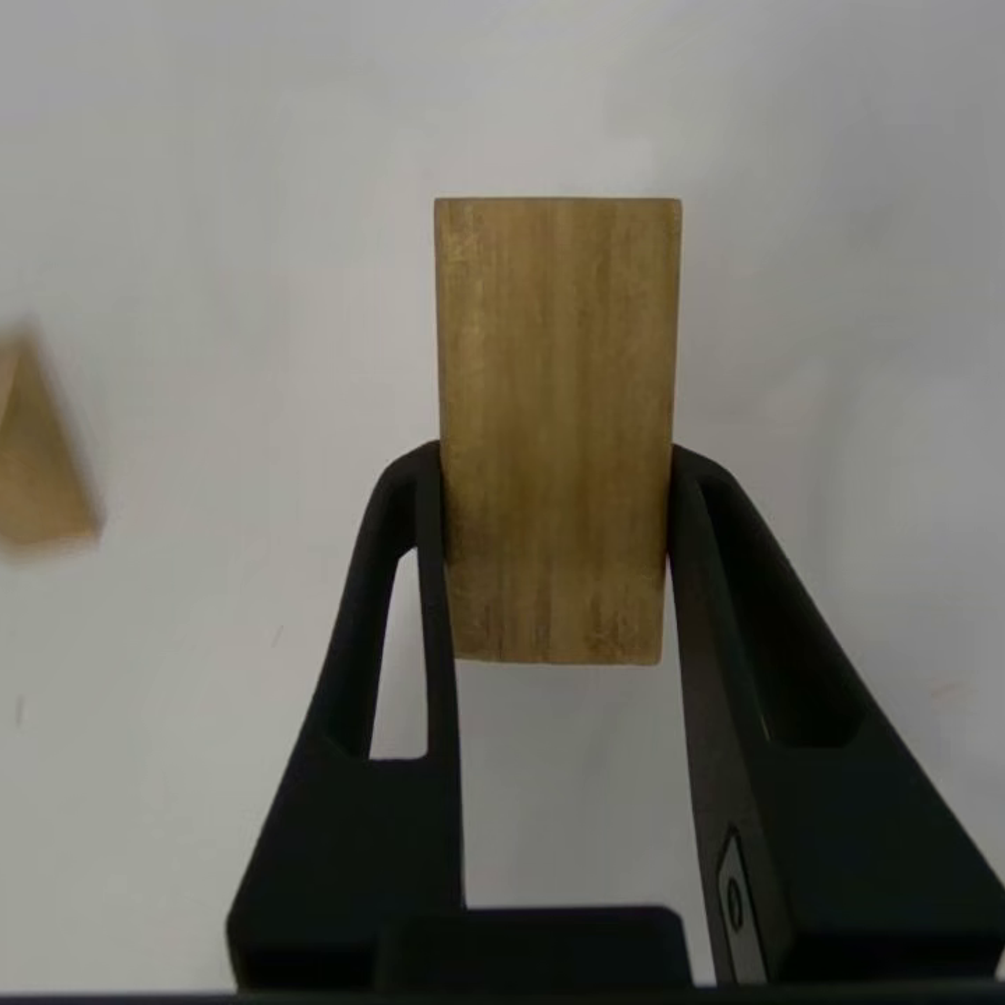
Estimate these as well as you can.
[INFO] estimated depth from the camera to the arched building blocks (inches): 4.3
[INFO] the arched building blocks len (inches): 2.3
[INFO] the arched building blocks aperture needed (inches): 1.1
